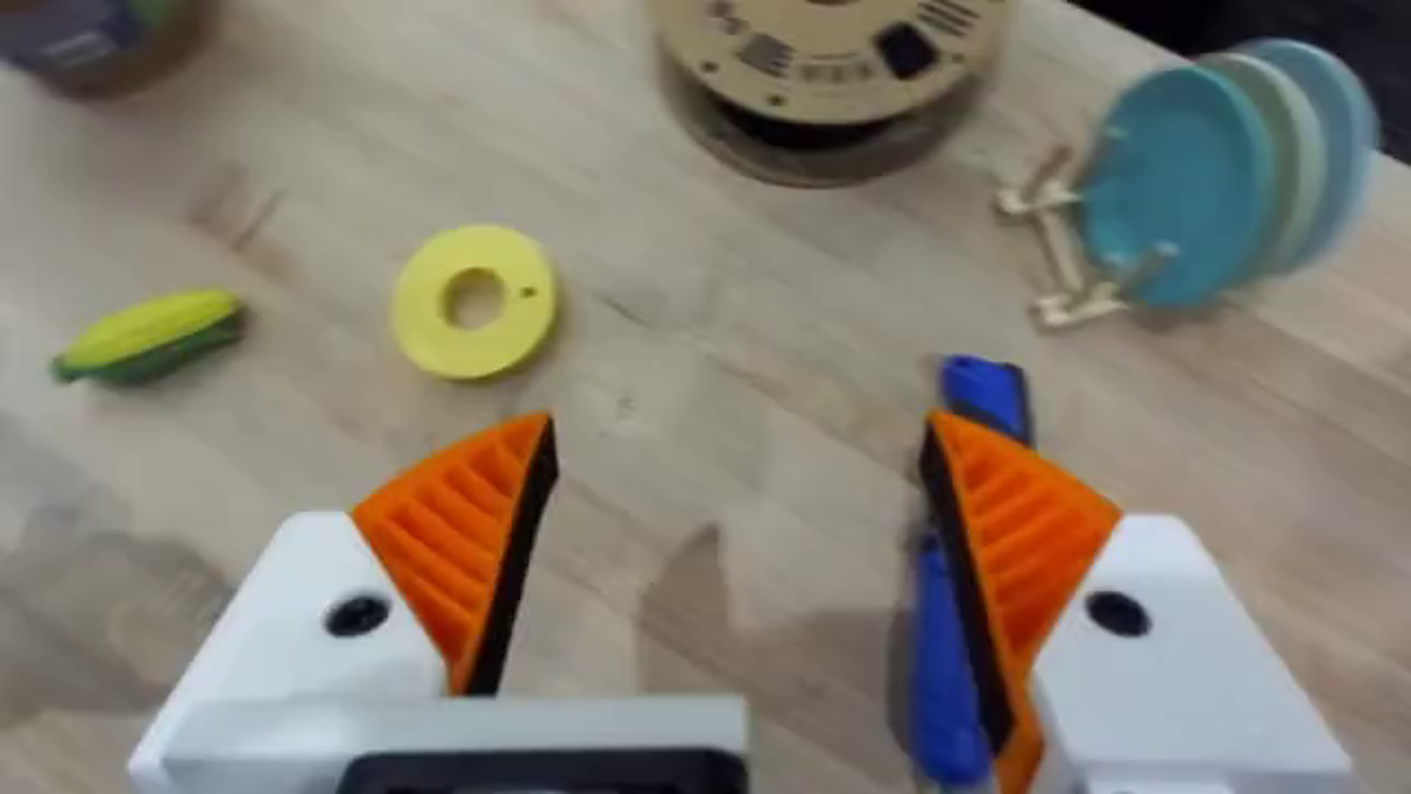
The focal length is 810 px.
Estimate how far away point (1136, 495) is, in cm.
42.3
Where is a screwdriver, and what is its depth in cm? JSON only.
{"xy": [982, 402], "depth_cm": 40.0}
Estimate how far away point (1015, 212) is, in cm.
44.8
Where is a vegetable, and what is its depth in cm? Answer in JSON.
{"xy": [153, 338], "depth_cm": 42.3}
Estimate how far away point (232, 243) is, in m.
0.468
